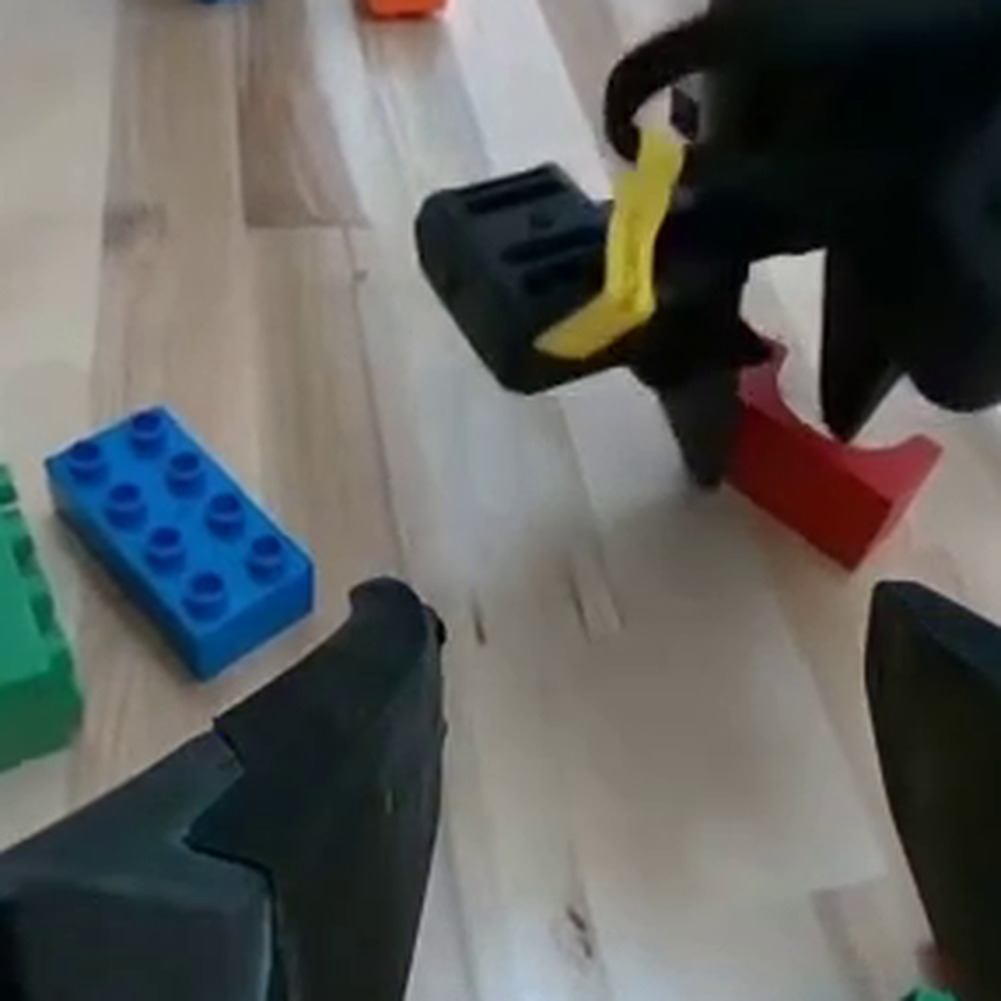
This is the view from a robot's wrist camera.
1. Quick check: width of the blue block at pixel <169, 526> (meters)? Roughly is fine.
0.03 m.
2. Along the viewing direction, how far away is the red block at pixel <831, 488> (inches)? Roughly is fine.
12 in.
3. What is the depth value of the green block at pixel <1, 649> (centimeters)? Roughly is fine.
22 cm.
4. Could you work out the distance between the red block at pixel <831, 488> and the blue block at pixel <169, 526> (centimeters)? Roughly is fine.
17 cm.
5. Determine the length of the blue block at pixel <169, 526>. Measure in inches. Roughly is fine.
3 in.
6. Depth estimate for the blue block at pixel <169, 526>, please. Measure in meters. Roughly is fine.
0.26 m.
